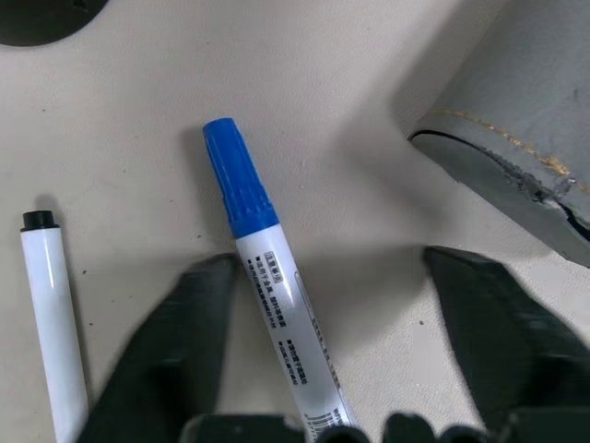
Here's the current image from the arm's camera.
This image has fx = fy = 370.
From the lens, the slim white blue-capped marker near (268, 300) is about 10.0cm away.
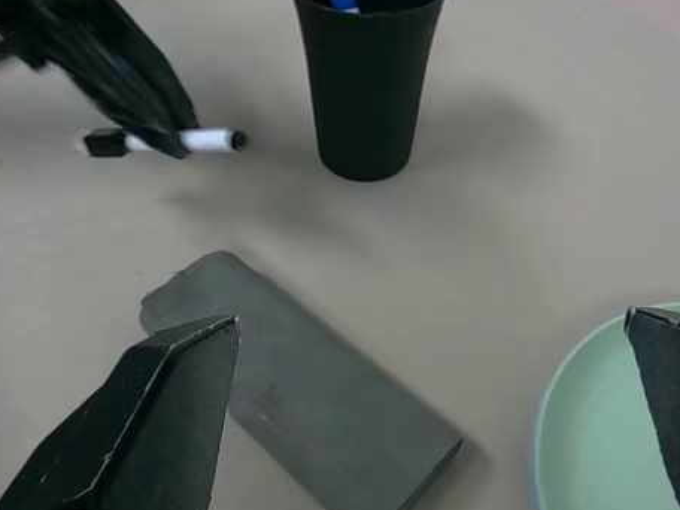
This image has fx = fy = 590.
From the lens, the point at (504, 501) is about 23.4cm away.
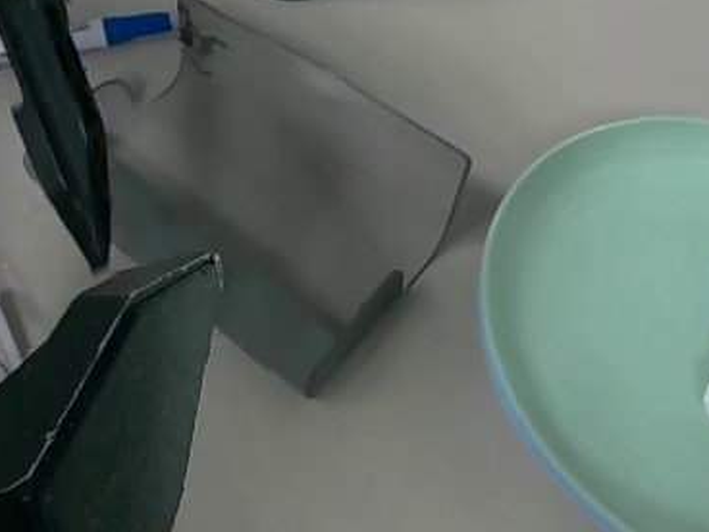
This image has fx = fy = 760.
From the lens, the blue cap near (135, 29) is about 33.1cm away.
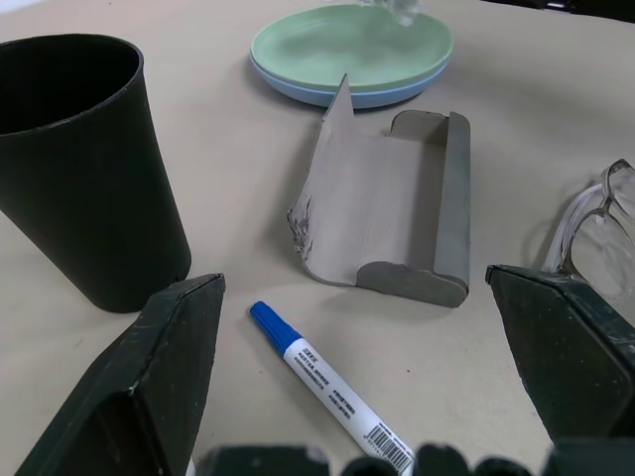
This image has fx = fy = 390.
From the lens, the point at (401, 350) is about 17.0cm away.
